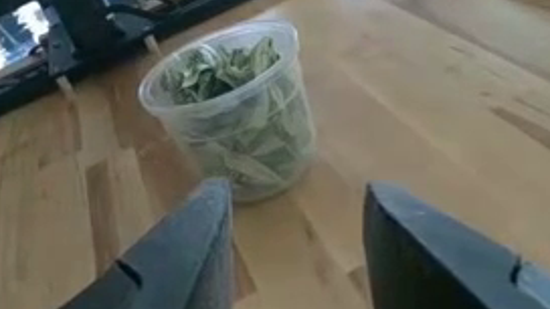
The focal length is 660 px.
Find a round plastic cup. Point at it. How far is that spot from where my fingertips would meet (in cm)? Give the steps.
Where the fingertips would meet: pixel (301, 204), depth ≈ 10.9 cm
Round plastic cup: pixel (243, 132), depth ≈ 38.7 cm
Forward = object depth − fingertip depth = 38.7 − 10.9 = 27.8 cm
Right of the fingertips ≈ -0.7 cm
Down from the fingertips ≈ 0.5 cm
Total distance = √(forward² + right² + down²) = √(27.8² + (-0.7)² + 0.5²) = 27.8 cm
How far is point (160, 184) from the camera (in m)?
0.48
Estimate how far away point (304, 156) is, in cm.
41.8
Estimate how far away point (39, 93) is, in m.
0.74
